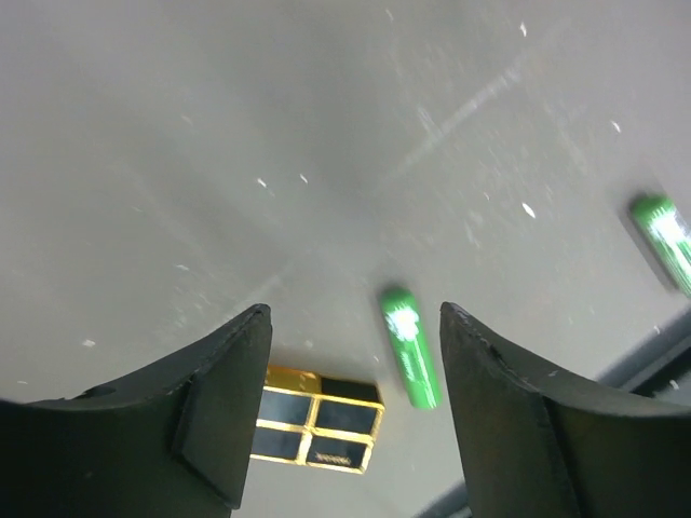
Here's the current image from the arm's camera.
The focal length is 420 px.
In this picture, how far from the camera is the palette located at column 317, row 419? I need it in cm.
~22.8cm
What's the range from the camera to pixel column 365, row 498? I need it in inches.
~10.7in
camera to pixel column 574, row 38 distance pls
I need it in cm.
~20.7cm
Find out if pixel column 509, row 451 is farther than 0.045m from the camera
yes
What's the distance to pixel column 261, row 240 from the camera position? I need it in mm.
~220mm
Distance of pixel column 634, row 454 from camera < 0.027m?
no
